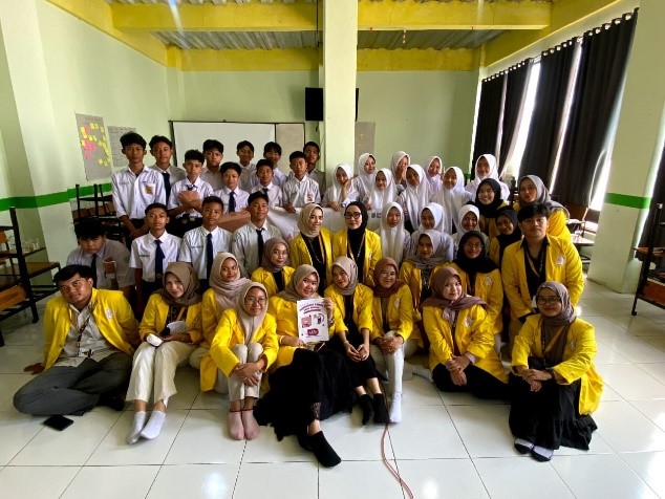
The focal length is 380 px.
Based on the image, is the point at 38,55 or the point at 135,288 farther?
the point at 38,55

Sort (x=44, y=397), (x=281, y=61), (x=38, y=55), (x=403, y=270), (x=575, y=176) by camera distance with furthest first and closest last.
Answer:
(x=281, y=61), (x=575, y=176), (x=38, y=55), (x=403, y=270), (x=44, y=397)

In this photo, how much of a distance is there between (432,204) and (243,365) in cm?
195

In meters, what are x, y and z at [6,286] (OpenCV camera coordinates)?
(-2.78, 0.32, 3.22)

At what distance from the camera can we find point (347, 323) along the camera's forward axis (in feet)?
8.89

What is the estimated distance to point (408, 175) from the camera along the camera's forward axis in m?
3.85

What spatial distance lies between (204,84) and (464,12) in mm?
5361

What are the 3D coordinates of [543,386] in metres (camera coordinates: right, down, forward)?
(1.19, 0.77, 2.13)

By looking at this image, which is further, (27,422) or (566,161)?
(566,161)

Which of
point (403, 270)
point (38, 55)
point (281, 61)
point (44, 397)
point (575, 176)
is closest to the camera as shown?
point (44, 397)

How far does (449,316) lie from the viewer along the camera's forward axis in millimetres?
2578

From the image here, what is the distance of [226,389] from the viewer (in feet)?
8.18

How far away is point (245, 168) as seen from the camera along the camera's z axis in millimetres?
4363

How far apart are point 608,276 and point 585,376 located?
9.56 ft

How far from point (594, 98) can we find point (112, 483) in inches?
243

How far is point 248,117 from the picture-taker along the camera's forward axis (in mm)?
8297

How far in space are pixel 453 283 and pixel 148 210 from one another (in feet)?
7.46

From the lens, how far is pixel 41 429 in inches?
87.0

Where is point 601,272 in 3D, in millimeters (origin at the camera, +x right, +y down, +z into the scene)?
(3245, 272, 4562)

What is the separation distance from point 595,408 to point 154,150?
13.1 ft

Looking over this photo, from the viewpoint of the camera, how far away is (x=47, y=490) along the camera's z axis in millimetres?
1816

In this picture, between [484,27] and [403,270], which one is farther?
[484,27]

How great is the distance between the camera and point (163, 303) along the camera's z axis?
2605 millimetres
